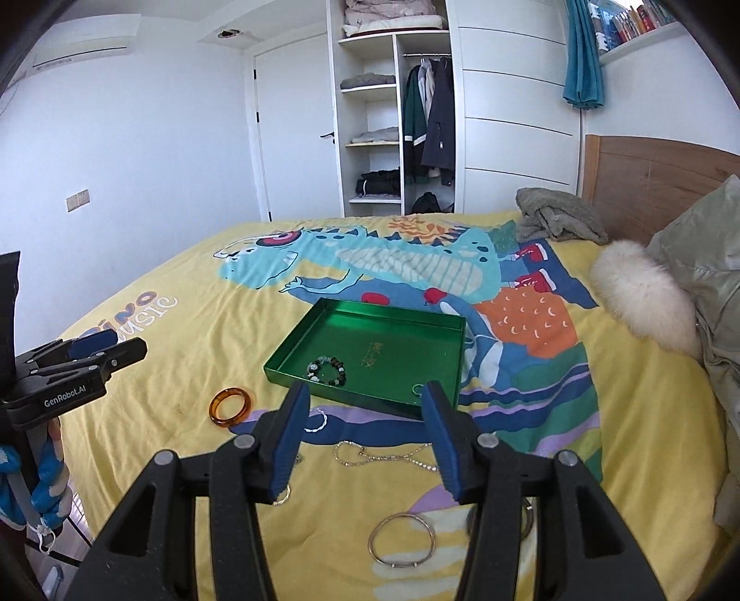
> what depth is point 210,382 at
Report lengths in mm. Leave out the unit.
448
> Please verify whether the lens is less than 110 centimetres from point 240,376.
yes
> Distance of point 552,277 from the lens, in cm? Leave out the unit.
56.2
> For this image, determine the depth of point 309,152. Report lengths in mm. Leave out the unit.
2134
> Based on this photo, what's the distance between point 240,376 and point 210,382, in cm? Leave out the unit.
6.1
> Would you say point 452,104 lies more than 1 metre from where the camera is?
yes
